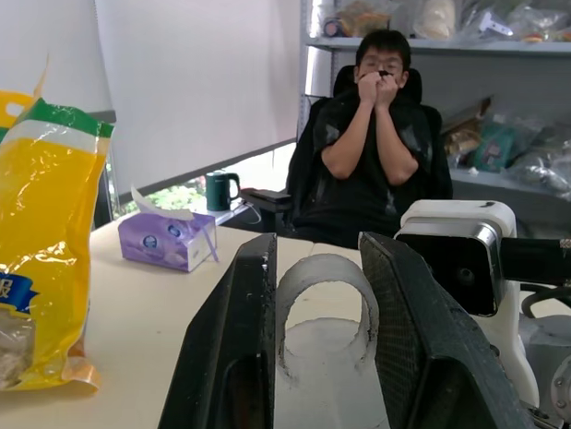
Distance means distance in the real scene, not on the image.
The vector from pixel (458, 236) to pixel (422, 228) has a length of 1.8cm.
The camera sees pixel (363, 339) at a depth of 9.4cm.
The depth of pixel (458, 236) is 14.8cm.
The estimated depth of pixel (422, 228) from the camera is 16.3cm.
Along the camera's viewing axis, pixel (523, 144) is 135.0cm out.
